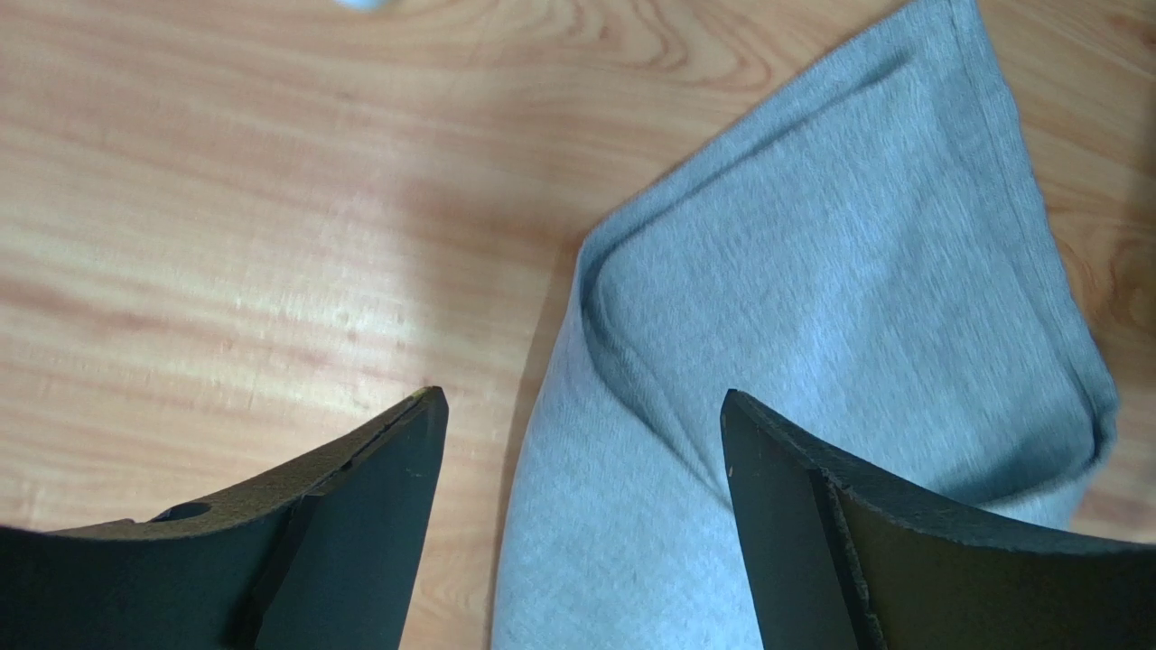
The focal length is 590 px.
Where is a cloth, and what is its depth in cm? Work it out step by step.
Position in the image: (828, 276)
Endpoints: (522, 451), (1051, 239)
Apparent size = √((1051 − 522)² + (451 − 239)²) = 570 px
True size ≈ 21.7 cm
Depth = focal length × true size / apparent size = 590 × 21.7 / 570 = 22.5 cm
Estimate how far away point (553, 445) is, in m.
0.21
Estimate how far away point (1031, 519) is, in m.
0.25
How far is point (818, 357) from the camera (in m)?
0.22
